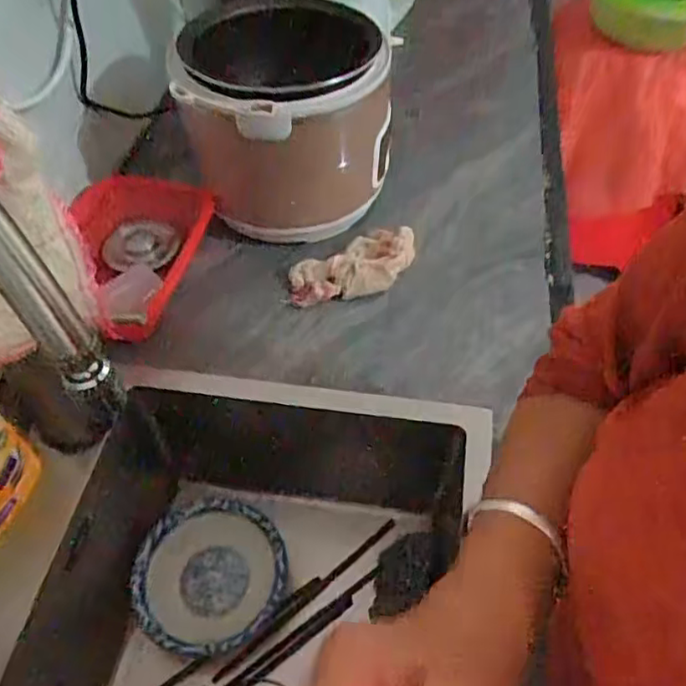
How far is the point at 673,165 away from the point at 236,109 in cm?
98.2

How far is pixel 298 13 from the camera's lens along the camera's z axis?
0.723m

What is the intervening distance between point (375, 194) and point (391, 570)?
42.4cm

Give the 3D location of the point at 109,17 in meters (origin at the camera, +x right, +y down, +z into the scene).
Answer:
(-0.293, -0.408, 0.799)

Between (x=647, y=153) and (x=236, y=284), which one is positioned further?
(x=647, y=153)

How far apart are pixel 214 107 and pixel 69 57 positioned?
17.1 cm

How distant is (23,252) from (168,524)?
0.474 m

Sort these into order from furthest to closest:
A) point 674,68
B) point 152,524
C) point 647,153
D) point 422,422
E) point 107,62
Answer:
point 647,153, point 674,68, point 107,62, point 152,524, point 422,422

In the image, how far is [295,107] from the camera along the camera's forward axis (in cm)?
57.7

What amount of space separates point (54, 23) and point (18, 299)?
1.524ft

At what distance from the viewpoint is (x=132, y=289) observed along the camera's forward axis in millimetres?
698

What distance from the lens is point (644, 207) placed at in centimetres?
125.3

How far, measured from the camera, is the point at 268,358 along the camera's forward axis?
0.650 meters

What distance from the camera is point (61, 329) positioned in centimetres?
27.6

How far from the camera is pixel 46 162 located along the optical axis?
0.750m

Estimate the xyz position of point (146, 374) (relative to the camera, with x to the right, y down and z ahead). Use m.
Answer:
(-0.193, 0.031, 0.622)

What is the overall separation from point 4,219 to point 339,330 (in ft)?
1.419

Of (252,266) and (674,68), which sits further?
(674,68)

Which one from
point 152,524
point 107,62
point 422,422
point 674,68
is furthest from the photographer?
point 674,68

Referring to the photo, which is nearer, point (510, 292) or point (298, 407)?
point (298, 407)

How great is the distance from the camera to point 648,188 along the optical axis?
4.020 feet

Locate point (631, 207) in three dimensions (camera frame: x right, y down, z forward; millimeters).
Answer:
(571, -269, 1240)

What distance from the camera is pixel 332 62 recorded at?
0.862m
